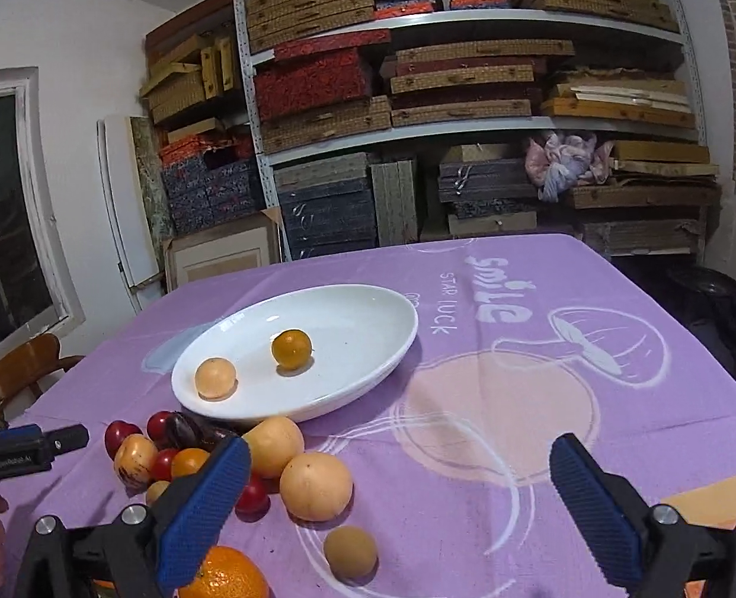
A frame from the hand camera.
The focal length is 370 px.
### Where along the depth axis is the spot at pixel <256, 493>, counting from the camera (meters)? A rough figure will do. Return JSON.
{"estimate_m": 0.20}

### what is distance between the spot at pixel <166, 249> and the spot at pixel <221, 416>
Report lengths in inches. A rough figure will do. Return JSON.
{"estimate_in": 63}

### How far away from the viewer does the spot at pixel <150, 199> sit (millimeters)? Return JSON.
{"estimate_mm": 1525}

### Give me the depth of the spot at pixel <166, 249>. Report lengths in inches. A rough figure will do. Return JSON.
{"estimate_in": 61}

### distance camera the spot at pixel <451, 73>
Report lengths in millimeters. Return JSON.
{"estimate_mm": 1126}

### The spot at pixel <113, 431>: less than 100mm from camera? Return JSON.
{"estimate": false}

